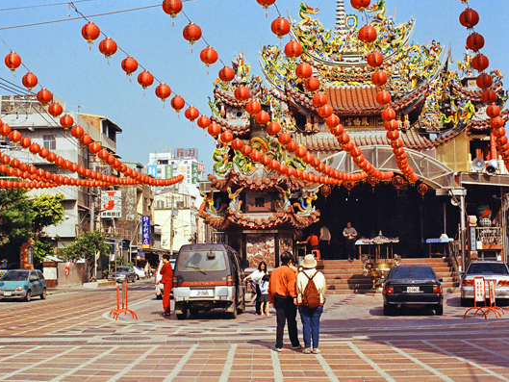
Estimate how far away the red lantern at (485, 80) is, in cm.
1263.3
